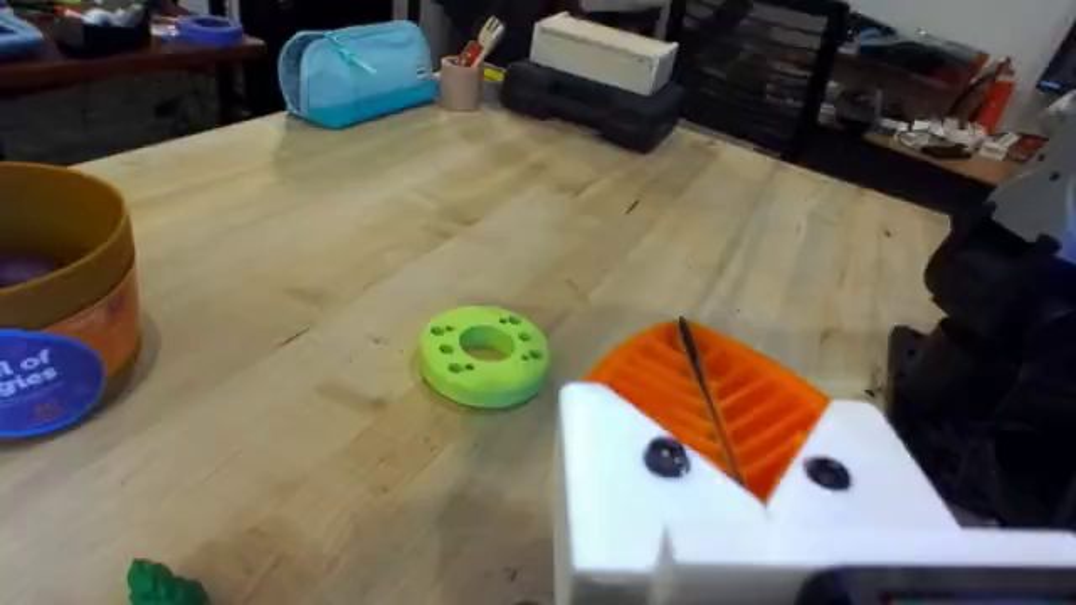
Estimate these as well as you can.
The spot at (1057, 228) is 17.6 cm above the work surface.
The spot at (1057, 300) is 14.0 cm above the work surface.
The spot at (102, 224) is 7.8 cm above the work surface.
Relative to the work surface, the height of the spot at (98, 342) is 5.3 cm.
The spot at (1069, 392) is 9.3 cm above the work surface.
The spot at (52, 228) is 6.6 cm above the work surface.
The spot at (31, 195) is 8.6 cm above the work surface.
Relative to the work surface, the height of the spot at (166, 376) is 0.0 cm.
